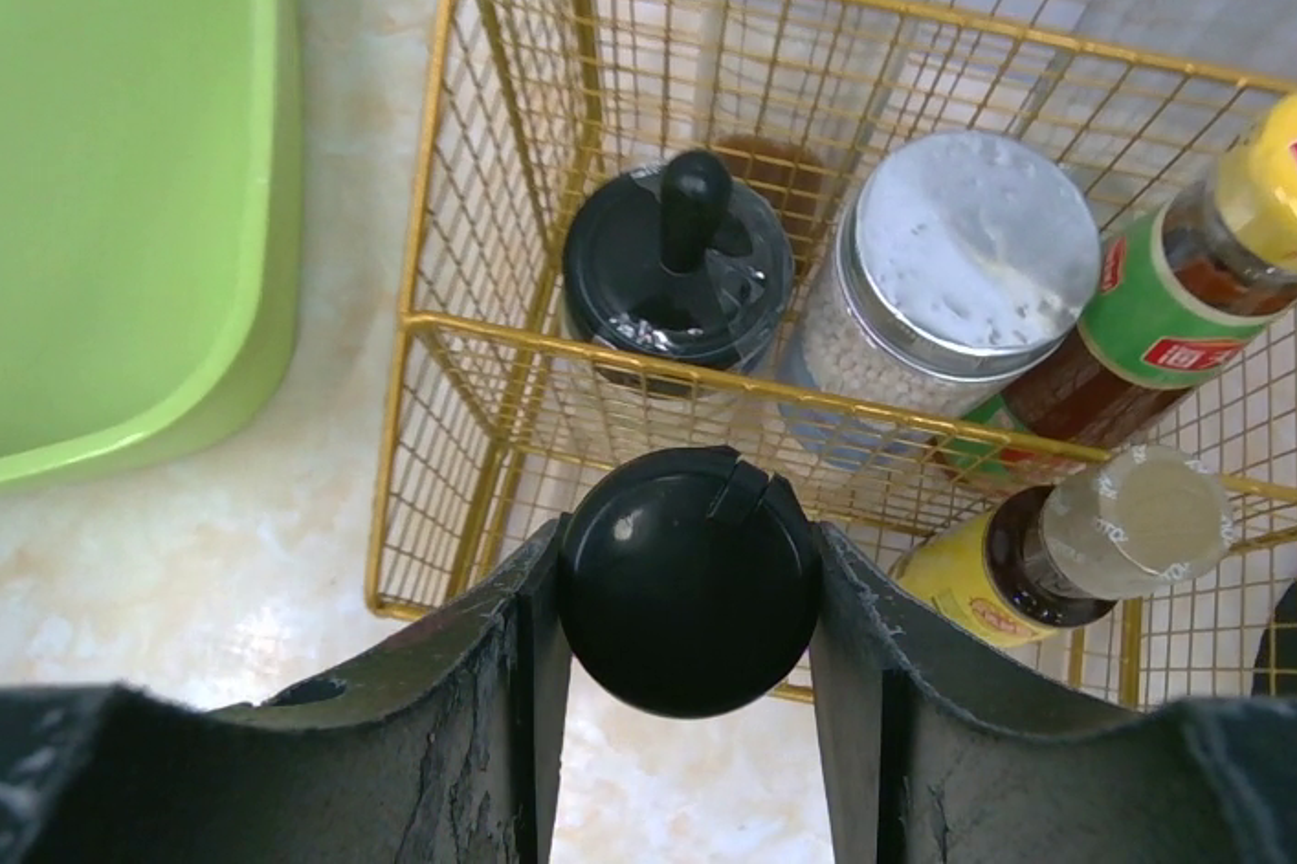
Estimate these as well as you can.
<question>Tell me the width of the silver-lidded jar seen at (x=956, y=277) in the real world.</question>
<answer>55 millimetres</answer>
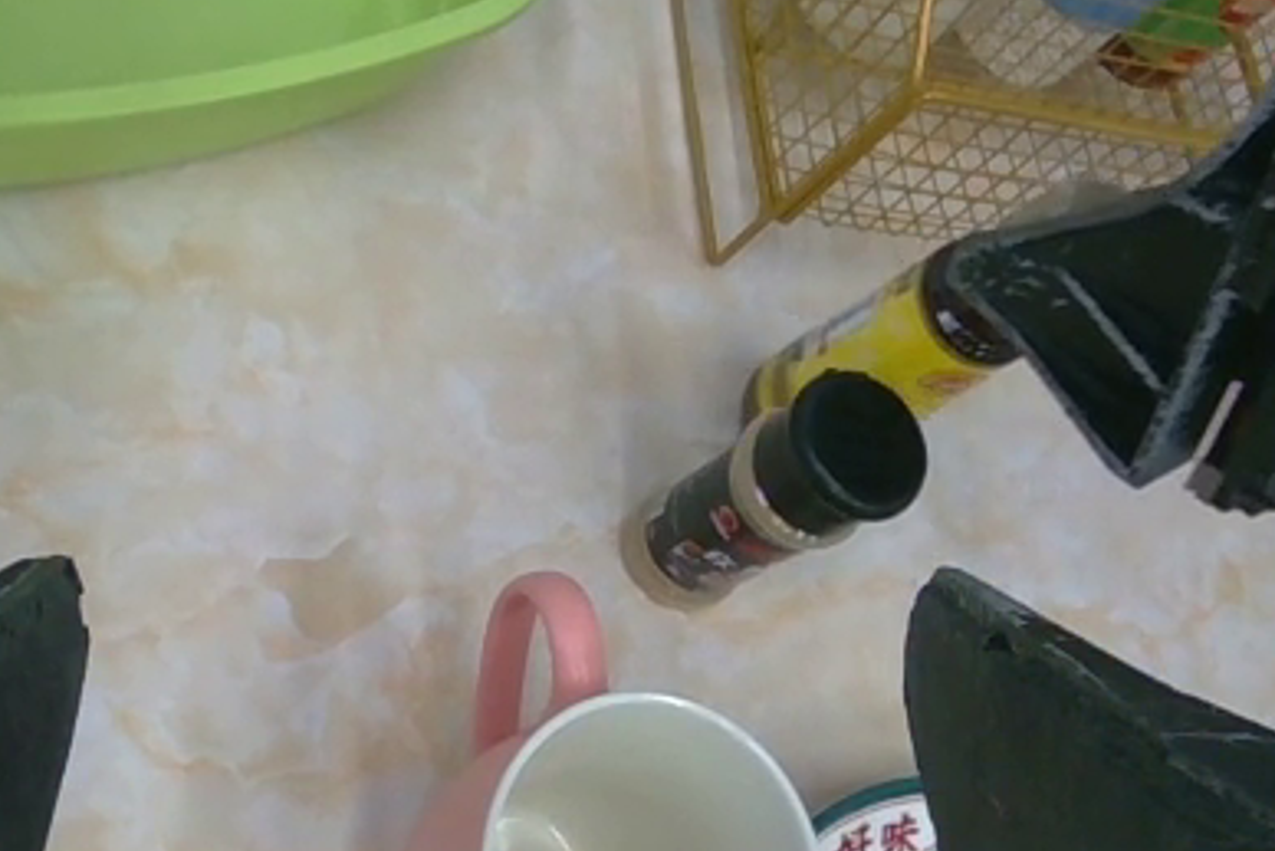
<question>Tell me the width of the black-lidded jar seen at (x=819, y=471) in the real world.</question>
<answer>35 millimetres</answer>
